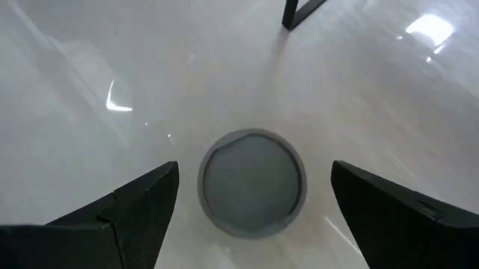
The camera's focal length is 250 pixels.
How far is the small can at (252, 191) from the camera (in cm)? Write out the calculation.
Real size ≈ 6.4 cm
Endpoints: (252, 128), (252, 237)
Size in pixels = 237 − 128 = 109 px
Distance from the camera = focal length × real size / size in pixels = 250 × 6.4 / 109 = 14.7 cm
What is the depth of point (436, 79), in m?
0.219
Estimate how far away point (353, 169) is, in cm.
9.5
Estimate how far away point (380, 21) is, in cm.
23.6
